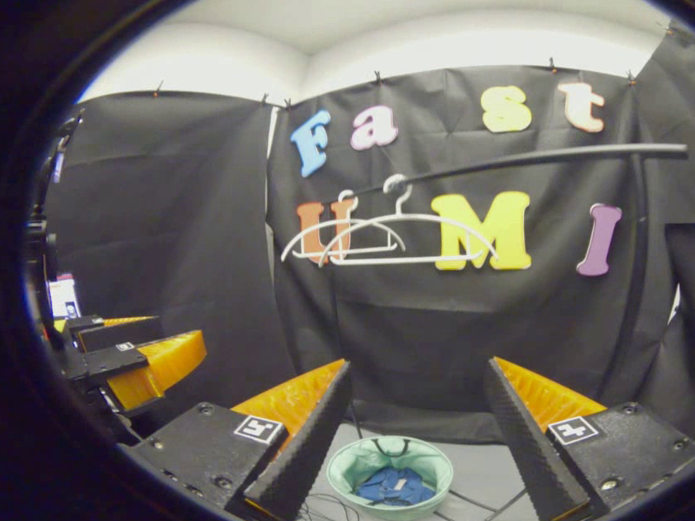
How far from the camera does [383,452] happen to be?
0.634 metres

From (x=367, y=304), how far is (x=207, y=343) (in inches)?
30.85

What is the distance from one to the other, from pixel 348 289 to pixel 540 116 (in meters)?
1.178

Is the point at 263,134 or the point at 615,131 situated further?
the point at 263,134

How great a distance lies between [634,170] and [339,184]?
4.106ft

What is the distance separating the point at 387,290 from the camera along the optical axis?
1.059m

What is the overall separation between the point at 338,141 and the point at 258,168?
0.435 metres

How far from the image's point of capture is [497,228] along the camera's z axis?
2.657ft

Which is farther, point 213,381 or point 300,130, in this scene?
point 300,130

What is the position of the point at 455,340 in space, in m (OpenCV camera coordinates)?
(0.413, 0.366, 0.931)

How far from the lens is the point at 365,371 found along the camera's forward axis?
1.161 m

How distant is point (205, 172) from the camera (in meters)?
1.055

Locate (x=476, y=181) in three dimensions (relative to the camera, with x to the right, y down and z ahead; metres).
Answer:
(0.459, -0.341, 0.845)

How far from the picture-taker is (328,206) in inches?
46.53

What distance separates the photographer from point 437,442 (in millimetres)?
972

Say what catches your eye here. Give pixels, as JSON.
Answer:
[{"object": "hamper", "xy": [344, 461]}, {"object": "clothes", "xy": [391, 485]}, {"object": "hangers", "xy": [401, 239]}, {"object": "rail", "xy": [549, 157]}]

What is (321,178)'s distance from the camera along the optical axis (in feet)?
3.911
